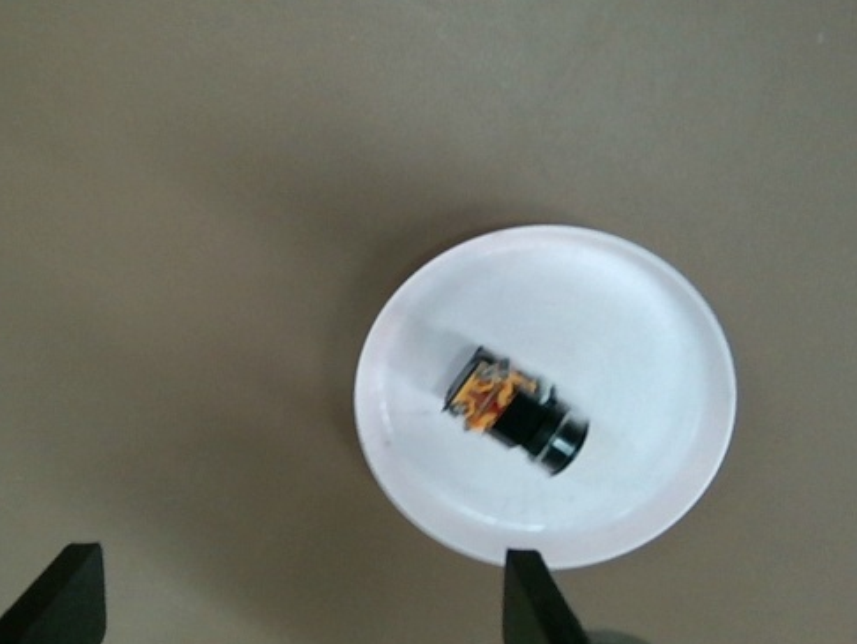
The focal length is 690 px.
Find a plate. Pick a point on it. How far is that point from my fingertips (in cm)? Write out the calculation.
Where the fingertips would meet: pixel (310, 565), depth ≈ 16.4 cm
Plate: pixel (588, 313), depth ≈ 33.8 cm
Forward = object depth - fingertip depth = 33.8 - 16.4 = 17.4 cm
Right of the fingertips ≈ 12.6 cm
Down from the fingertips ≈ -6.2 cm
Distance = √(forward² + right² + down²) = √(17.4² + 12.6² + (-6.2)²) = 22.4 cm
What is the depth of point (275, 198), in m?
0.352
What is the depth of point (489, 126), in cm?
32.4
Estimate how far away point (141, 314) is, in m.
0.383
